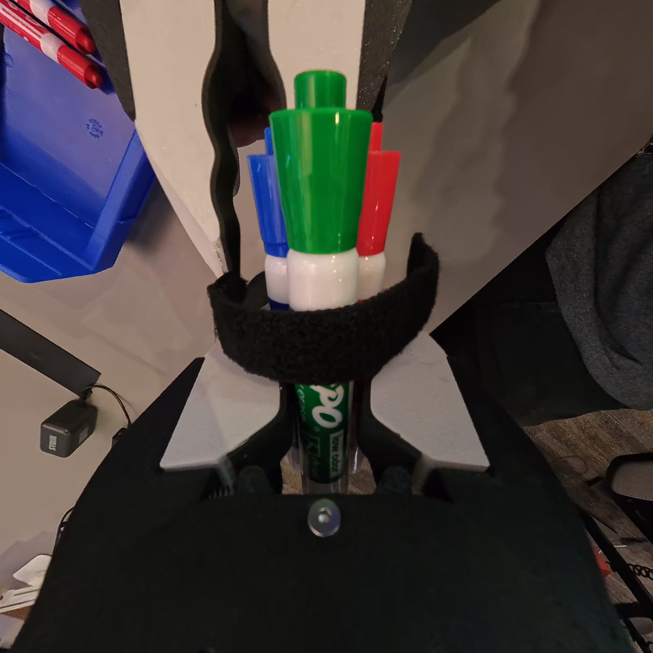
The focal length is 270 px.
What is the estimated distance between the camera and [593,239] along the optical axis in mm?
293

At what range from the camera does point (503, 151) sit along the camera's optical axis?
0.822 feet

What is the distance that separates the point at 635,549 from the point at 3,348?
2983mm

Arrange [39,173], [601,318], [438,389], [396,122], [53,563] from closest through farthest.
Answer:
1. [53,563]
2. [438,389]
3. [396,122]
4. [39,173]
5. [601,318]

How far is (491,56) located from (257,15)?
250 millimetres

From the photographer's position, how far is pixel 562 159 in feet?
0.822

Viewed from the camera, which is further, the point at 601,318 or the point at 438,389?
the point at 601,318

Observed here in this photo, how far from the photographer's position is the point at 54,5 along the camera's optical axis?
21.1 centimetres

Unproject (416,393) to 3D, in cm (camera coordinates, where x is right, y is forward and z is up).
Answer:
(2.6, 7.8, -1.9)

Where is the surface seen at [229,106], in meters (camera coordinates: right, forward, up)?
(-0.034, 0.095, 0.077)

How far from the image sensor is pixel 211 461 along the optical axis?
0.062 meters

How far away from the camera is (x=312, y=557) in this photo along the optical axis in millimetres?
44

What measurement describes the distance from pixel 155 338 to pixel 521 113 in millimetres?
464

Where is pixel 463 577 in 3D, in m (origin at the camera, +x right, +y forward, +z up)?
(0.022, 0.045, -0.041)

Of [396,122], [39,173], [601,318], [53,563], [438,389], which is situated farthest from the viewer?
[601,318]

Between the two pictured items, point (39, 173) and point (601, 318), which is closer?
point (39, 173)

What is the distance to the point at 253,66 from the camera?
0.098 meters

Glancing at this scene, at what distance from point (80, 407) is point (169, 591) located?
590mm

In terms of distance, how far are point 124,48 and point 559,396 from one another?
531mm

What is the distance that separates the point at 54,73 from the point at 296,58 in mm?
318

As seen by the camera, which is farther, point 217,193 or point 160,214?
point 160,214

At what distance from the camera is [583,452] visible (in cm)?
137.6

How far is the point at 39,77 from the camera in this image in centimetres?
24.3
